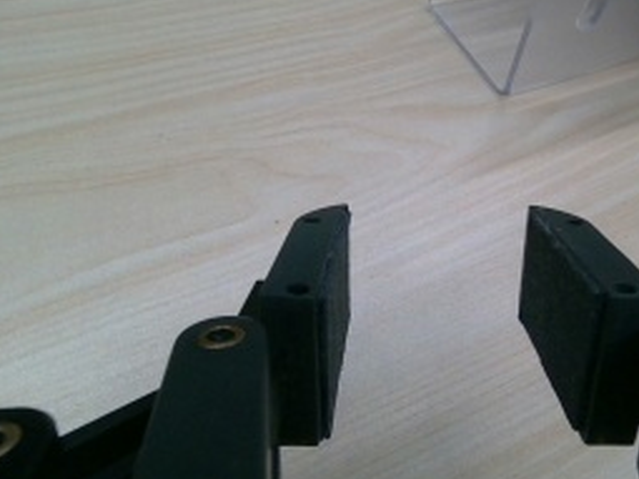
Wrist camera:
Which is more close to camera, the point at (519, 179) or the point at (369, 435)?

The point at (369, 435).

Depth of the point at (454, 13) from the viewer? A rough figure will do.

Approximately 24 cm.

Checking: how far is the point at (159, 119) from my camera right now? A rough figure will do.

Approximately 20 cm.

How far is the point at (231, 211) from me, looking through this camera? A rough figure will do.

Approximately 18 cm.

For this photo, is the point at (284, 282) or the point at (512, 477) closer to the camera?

The point at (284, 282).

